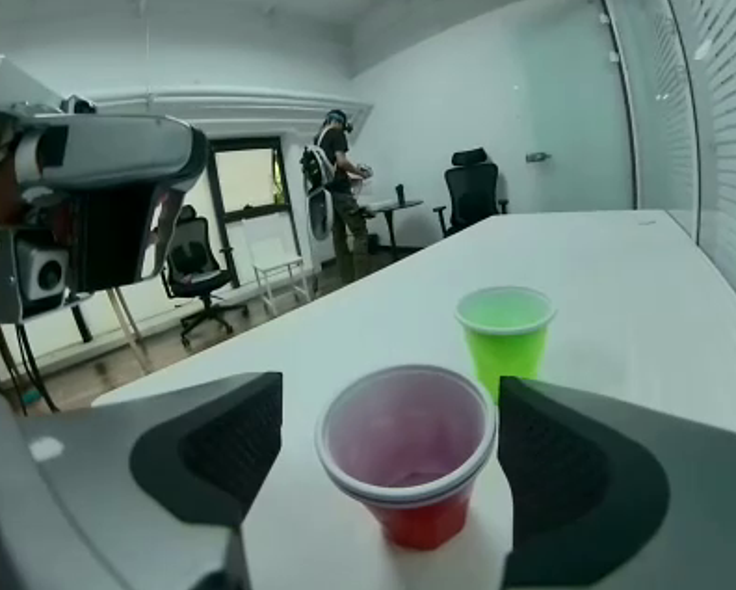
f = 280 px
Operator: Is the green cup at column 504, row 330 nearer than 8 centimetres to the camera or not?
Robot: No
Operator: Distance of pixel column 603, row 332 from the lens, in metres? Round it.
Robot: 0.26 metres
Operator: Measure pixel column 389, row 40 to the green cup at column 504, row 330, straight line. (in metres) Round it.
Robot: 4.09 metres
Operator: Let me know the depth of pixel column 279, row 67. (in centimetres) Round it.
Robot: 272 centimetres
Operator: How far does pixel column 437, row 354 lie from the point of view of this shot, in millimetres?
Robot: 313 millimetres
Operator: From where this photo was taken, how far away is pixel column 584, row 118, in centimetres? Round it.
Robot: 170 centimetres
